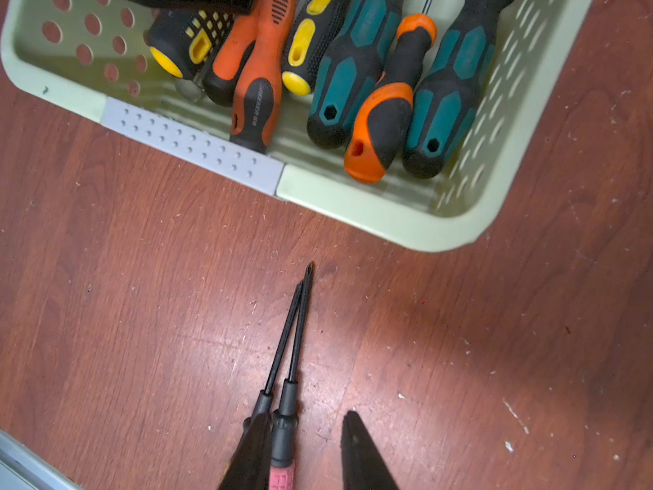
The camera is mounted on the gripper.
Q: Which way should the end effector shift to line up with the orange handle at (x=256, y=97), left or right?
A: left
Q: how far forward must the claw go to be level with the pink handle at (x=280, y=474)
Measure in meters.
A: 0.037 meters
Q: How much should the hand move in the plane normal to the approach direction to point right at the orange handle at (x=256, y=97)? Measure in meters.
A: left by 0.033 meters, then up by 0.088 meters
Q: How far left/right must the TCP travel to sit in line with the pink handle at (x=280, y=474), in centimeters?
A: left by 1.9 centimeters
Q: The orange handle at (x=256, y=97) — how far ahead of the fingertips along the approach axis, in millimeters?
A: 125 millimeters
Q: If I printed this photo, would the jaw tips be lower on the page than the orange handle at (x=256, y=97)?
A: yes
